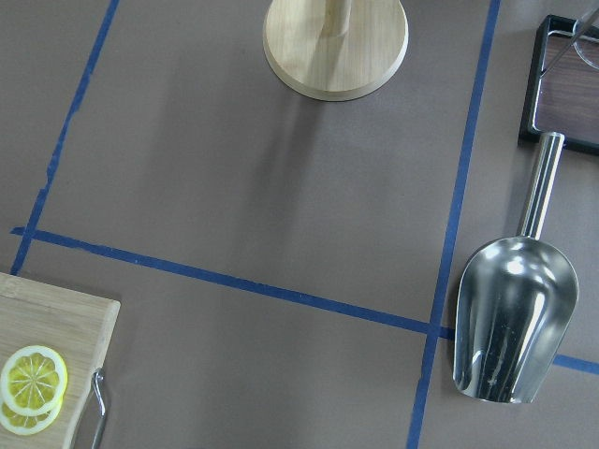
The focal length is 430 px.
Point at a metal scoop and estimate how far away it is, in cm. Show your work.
Pixel: (518, 285)
Edges: (478, 251), (576, 287)
Size in the image = √((576 - 478)² + (287 - 251)²) = 104 px
Physical size ≈ 8.4 cm
Depth = focal length · physical size / size in the image = 430 · 8.4 / 104 = 34.7 cm
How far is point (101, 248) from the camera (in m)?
0.421
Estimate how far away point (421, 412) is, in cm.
38.6
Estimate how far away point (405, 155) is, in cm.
43.1
